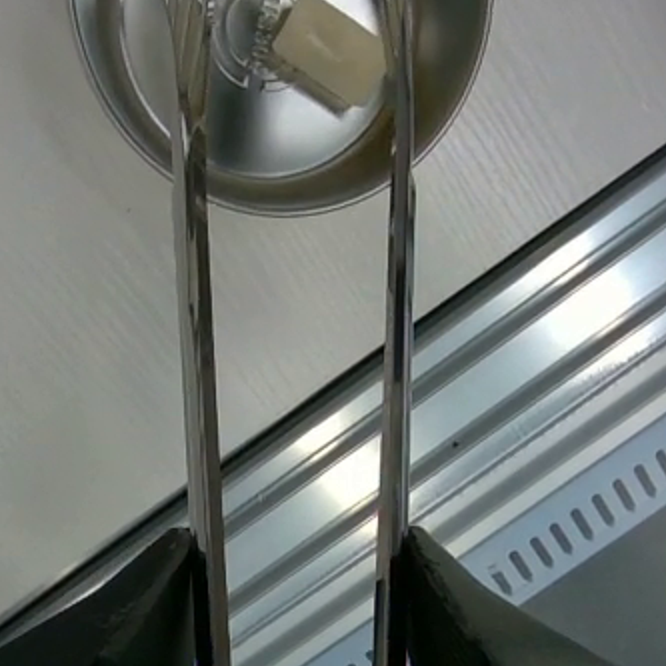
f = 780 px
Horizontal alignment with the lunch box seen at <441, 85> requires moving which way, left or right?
Right, judging by the image.
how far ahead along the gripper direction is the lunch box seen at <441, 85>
Around 162 mm to go.
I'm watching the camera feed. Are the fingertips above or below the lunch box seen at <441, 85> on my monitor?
In the image, the fingertips are below the lunch box seen at <441, 85>.
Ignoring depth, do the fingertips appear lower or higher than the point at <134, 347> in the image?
In the image, the fingertips appear lower than the point at <134, 347>.
